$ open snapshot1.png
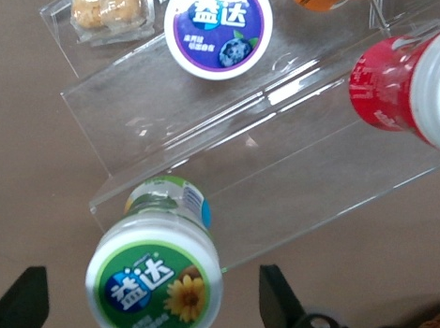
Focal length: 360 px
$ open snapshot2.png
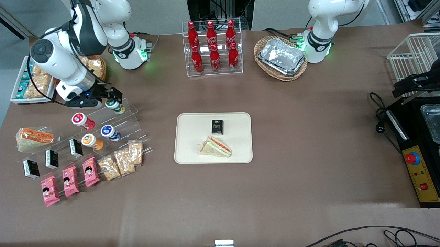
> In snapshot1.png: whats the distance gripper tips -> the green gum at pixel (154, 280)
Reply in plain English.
The separation between the fingertips and the green gum at pixel (154, 280) measures 1.6 centimeters.
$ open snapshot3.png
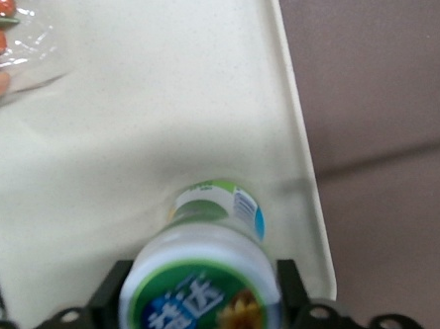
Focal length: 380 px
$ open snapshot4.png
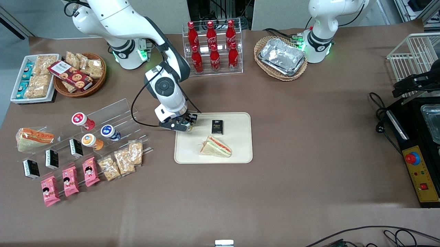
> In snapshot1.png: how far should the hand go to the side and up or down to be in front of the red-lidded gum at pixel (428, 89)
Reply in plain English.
Aiming the tool tip at the red-lidded gum at pixel (428, 89) without moving forward requires 9.9 centimeters to the right and 7.6 centimeters up.
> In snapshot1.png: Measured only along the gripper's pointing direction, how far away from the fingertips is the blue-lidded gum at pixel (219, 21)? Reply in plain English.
The forward offset of the blue-lidded gum at pixel (219, 21) from the gripper's fingertips along the tool axis is 3.9 centimeters.
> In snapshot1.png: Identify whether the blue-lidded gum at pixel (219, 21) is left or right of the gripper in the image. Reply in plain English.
The lateral correction needed for the blue-lidded gum at pixel (219, 21) is to the right.
